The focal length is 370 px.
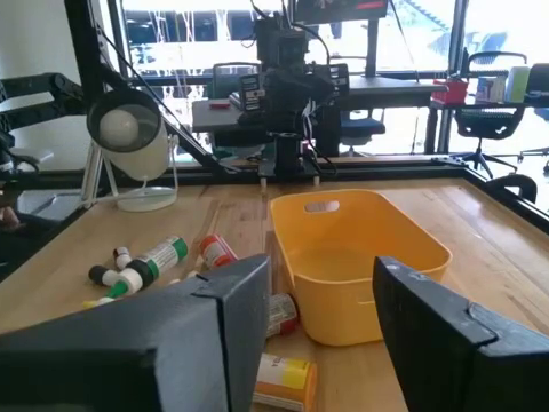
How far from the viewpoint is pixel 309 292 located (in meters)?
0.306

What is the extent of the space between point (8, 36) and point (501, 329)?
12.811 ft

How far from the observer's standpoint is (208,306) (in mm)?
63

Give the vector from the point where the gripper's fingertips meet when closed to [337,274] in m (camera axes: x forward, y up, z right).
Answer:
(0.334, -0.063, 0.061)

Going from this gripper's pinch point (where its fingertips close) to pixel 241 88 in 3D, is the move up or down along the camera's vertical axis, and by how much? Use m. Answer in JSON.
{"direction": "up", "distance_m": 0.194}

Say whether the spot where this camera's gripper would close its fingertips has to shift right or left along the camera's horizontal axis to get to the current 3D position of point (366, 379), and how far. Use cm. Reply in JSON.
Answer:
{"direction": "right", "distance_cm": 6.0}

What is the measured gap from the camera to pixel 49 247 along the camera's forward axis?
536 mm

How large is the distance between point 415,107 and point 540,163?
3024 mm

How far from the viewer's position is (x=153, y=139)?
58.6 centimetres

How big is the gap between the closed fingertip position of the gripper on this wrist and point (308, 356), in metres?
0.248

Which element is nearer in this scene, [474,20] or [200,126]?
[200,126]

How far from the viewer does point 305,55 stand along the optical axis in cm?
65.4

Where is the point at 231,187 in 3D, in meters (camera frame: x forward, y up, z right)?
(0.747, 0.038, -0.084)

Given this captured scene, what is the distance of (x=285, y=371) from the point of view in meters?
0.264

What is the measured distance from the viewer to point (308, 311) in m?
0.319

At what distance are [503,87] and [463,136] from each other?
86.0 centimetres

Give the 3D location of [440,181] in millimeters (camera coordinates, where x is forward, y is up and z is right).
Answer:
(738, 50, 338)

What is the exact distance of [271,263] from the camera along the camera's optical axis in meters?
0.477

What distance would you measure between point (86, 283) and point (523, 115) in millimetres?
3277

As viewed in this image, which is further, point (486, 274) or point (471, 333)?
point (486, 274)

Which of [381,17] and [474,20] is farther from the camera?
[474,20]

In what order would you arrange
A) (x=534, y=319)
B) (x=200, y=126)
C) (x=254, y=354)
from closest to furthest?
(x=254, y=354)
(x=534, y=319)
(x=200, y=126)

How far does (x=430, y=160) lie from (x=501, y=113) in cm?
255.5

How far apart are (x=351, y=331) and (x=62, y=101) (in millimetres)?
708

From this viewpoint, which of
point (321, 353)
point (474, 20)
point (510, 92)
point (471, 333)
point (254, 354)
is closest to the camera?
point (471, 333)

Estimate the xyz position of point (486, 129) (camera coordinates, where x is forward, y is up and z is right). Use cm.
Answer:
(291.5, 61.6, 171.9)

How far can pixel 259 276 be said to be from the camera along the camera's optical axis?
91mm
